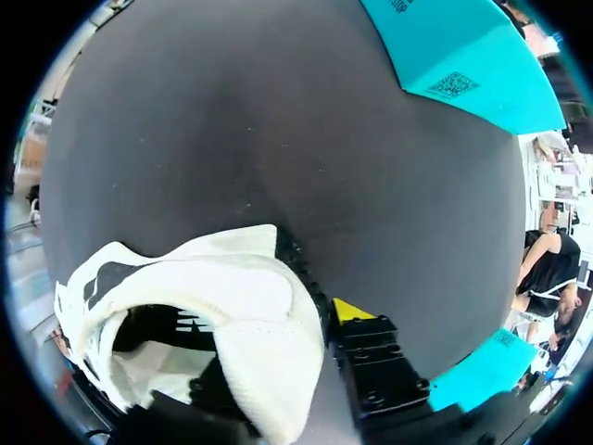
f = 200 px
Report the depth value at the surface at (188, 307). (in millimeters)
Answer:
55 millimeters.
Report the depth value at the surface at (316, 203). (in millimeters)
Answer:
143 millimeters.
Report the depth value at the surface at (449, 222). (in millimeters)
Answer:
164 millimeters.
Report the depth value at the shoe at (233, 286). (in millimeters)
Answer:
66 millimeters.
